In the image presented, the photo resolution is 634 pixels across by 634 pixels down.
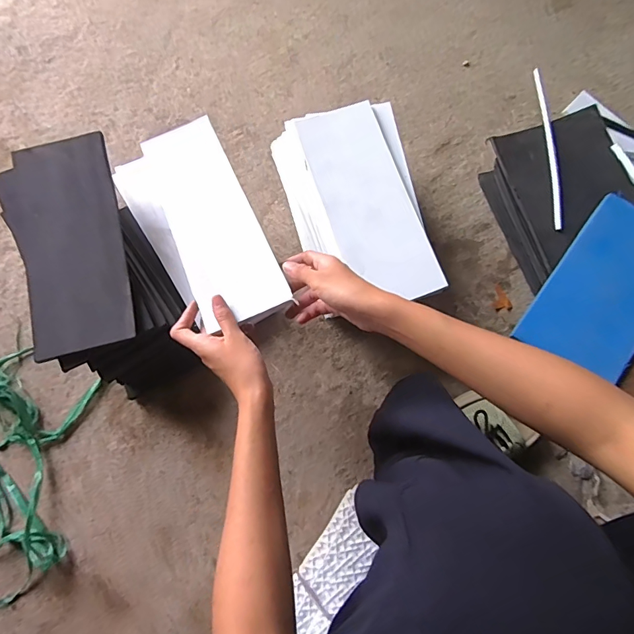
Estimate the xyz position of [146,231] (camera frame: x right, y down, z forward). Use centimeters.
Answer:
(-25.3, -12.7, 62.9)

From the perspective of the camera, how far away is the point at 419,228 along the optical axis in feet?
1.840

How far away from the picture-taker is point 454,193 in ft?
2.415

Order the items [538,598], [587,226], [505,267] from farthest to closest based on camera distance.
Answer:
[505,267], [587,226], [538,598]

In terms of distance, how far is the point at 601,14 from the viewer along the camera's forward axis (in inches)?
32.39

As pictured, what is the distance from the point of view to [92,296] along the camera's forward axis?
0.516m

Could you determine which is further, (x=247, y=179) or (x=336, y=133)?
(x=247, y=179)

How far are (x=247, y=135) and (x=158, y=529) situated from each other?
636 millimetres

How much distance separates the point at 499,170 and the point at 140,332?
595 mm

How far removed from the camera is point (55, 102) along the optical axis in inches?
29.04

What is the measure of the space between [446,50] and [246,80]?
1.255ft

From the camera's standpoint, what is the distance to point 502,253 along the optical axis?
71.5 centimetres

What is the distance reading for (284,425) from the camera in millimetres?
631

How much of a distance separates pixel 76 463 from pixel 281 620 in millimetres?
420

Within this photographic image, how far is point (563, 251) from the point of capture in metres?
0.640

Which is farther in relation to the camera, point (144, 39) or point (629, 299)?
point (144, 39)

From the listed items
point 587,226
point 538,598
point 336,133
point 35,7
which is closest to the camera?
point 538,598

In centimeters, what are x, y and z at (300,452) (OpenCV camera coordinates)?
(-2.5, 19.9, 62.5)

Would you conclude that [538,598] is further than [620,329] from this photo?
No

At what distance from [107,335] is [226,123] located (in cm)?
43.9

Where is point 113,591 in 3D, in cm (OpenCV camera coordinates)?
(-27.1, 36.7, 56.5)

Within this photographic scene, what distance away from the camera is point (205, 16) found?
0.792m

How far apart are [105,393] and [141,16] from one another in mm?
692
